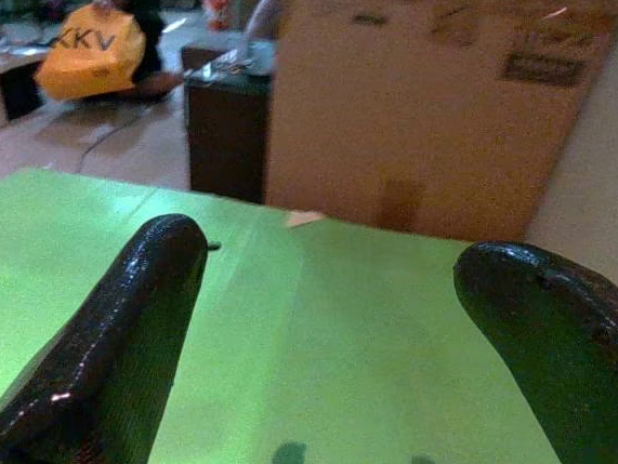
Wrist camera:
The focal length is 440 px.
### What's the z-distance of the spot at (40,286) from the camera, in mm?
347 mm

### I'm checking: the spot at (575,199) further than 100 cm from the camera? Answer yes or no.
no

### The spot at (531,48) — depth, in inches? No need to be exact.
16 in

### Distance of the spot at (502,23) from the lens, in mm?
408 mm

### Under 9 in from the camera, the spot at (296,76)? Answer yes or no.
no

